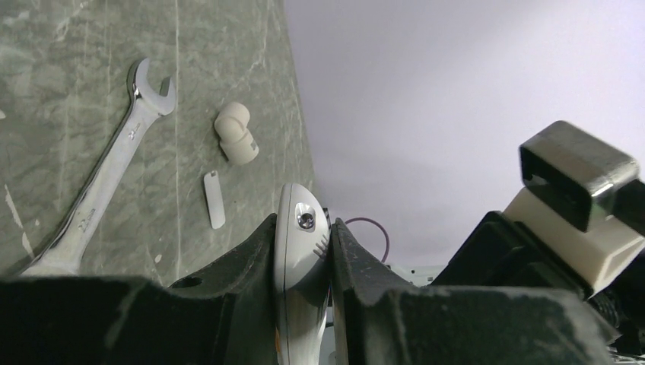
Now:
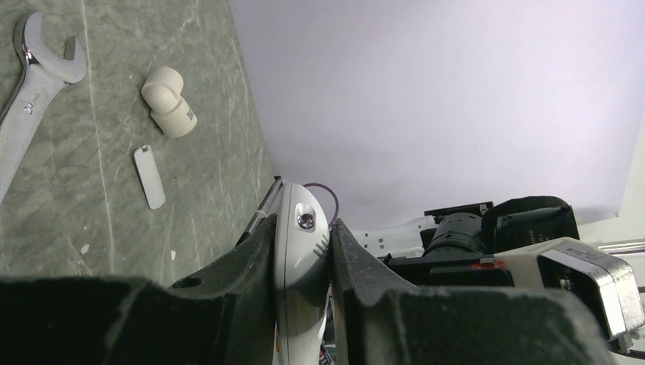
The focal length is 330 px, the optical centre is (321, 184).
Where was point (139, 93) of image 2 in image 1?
[212, 125]
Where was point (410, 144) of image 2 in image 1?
[459, 183]
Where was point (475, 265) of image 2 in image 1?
hidden
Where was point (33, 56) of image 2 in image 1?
[139, 93]
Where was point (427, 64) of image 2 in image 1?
[478, 104]
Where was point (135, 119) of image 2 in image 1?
[207, 147]
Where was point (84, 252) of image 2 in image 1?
[157, 261]
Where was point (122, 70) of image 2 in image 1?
[200, 105]
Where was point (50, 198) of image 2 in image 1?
[137, 210]
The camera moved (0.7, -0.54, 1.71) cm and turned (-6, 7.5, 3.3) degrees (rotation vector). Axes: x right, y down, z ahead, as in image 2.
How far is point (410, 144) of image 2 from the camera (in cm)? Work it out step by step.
Match in image 1: (459, 183)
Lens distortion: small
With the camera's turn undone = (459, 183) rotated by (6, -7.5, -3.3) degrees = (410, 143)
Shift in y = 143 - 144 = -1 px, too small to triangulate
Estimated depth ≈ 75.5 cm
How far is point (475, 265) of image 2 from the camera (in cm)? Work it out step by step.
Match in image 1: hidden, so can't triangulate
Estimated depth ≈ 22.1 cm
